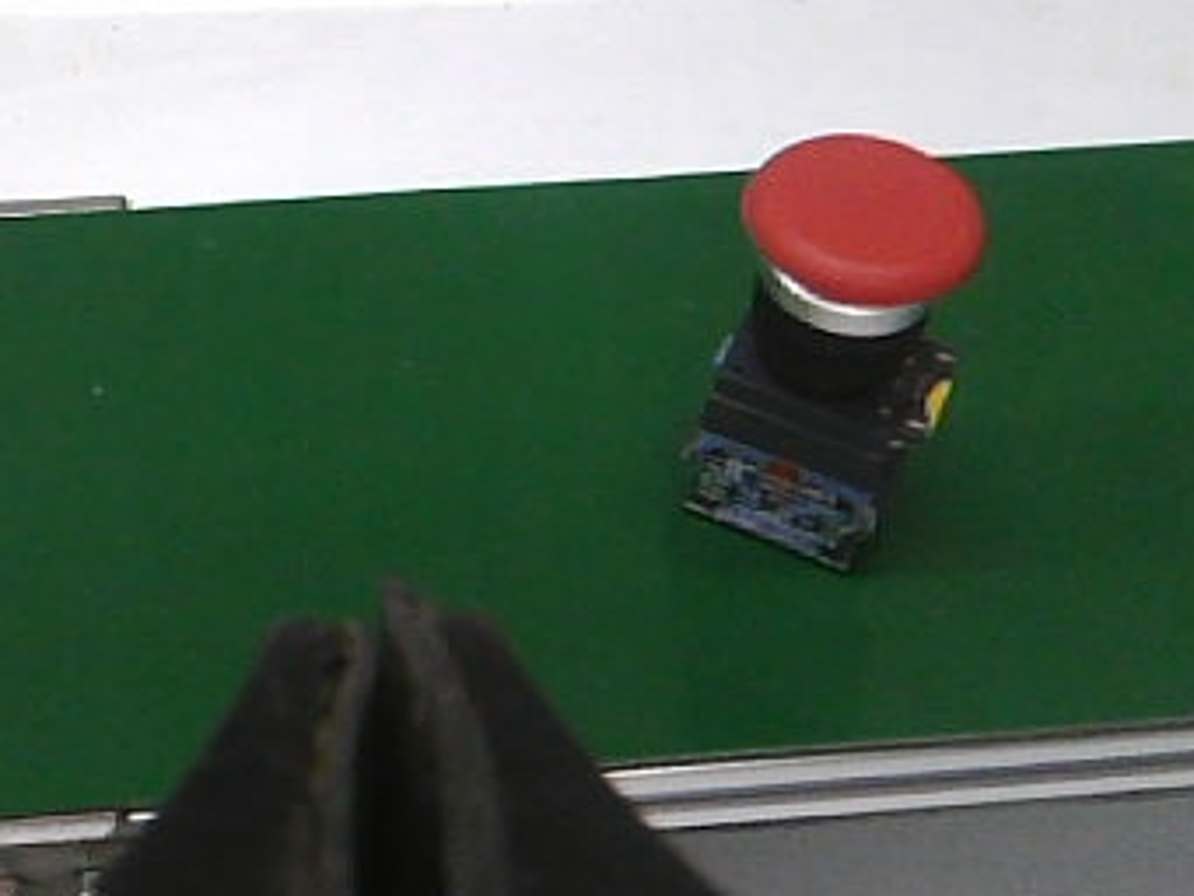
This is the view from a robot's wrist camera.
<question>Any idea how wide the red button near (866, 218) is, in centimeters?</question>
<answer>3.8</answer>
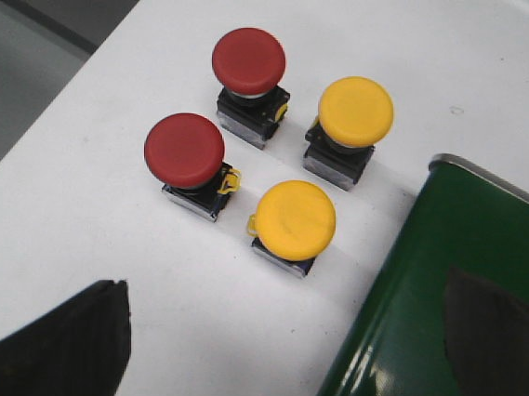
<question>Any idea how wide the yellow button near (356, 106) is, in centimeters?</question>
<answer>3.7</answer>
